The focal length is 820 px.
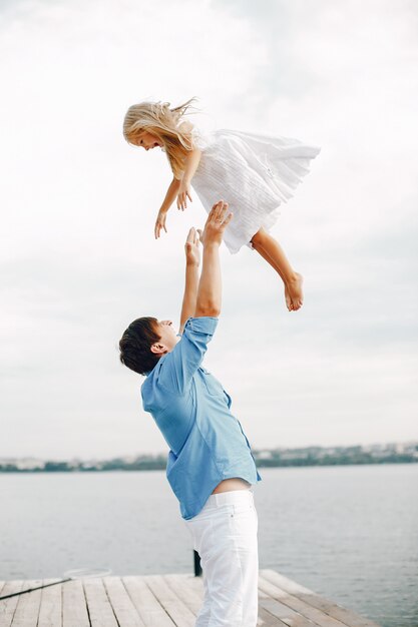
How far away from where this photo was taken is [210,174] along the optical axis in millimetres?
3104

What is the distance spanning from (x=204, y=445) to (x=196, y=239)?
0.85 m

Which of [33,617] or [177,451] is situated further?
[33,617]

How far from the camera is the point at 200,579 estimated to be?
5.83m

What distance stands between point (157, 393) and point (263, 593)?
3188mm

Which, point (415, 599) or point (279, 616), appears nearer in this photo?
point (279, 616)

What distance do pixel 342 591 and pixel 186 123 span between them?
15197 mm

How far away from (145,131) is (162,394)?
3.60 feet

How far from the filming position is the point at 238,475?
2445 millimetres

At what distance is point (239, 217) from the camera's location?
3.09 m

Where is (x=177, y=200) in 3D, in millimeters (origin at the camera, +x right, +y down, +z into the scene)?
(-109, -397, 2875)

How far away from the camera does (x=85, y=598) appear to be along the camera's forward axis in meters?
5.20

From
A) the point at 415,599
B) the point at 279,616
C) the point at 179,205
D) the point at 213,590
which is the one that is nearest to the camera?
the point at 213,590

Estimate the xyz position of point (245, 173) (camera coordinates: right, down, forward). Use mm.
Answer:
(136, -526, 3074)

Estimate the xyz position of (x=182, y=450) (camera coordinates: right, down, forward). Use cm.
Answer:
(-8, 42, 249)

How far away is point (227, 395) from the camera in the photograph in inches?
107

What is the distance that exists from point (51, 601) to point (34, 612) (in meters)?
0.31

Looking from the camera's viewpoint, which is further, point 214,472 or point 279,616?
point 279,616

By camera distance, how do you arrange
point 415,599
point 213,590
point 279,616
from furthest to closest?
point 415,599 > point 279,616 > point 213,590

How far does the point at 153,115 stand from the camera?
3012mm

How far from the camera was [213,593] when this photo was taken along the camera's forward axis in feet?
7.89

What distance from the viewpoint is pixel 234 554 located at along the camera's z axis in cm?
237

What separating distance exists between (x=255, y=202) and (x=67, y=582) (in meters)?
3.76
